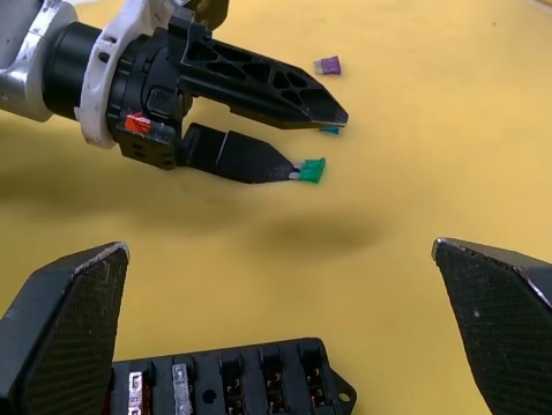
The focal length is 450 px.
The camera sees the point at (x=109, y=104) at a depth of 203 millimeters.
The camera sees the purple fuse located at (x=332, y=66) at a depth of 330 millimeters.
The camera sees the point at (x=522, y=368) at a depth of 76 millimeters.
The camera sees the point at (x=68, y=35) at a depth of 209 millimeters.
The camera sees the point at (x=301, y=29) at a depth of 367 millimeters.
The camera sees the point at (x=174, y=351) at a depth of 191 millimeters.
